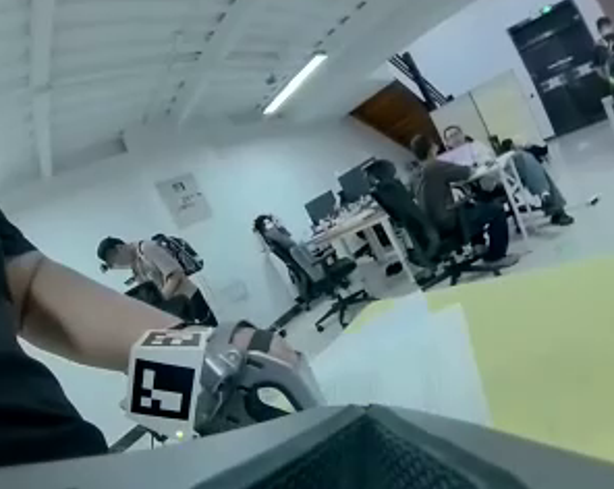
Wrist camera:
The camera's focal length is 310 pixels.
Operator: Depth of the spot at (405, 13) from the viewer?
Robot: approximately 3.25 m
Operator: Depth of the spot at (453, 30) from the viewer?
Robot: approximately 5.50 m
Operator: Depth of the spot at (204, 104) from the viewer?
Robot: approximately 3.95 m
Operator: Depth of the spot at (571, 220) from the viewer?
Robot: approximately 2.01 m
Operator: Depth of the spot at (322, 139) from the viewer?
Robot: approximately 5.34 m
